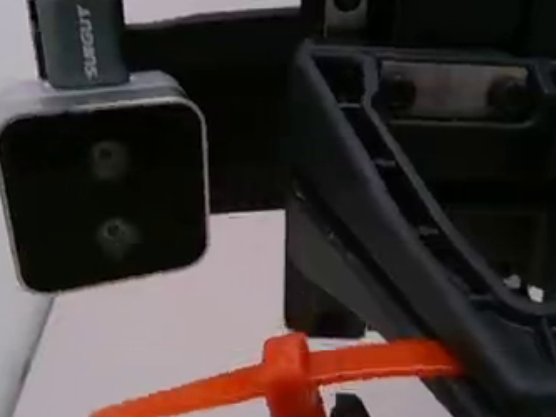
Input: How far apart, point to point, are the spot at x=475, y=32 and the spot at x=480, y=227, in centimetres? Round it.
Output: As the crow flies, the spot at x=475, y=32 to the spot at x=480, y=227 is 4 cm.
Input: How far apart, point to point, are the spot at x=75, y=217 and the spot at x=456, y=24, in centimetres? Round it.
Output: As the crow flies, the spot at x=75, y=217 to the spot at x=456, y=24 is 9 cm.
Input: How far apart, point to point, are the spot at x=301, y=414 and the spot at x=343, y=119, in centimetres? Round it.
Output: As the crow flies, the spot at x=301, y=414 to the spot at x=343, y=119 is 5 cm.
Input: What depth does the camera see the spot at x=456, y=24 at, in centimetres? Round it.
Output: The spot at x=456, y=24 is at a depth of 14 cm.
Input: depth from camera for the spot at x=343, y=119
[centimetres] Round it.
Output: In this image, the depth of the spot at x=343, y=119 is roughly 11 cm.
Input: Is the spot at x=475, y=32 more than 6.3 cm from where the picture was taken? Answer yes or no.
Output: yes
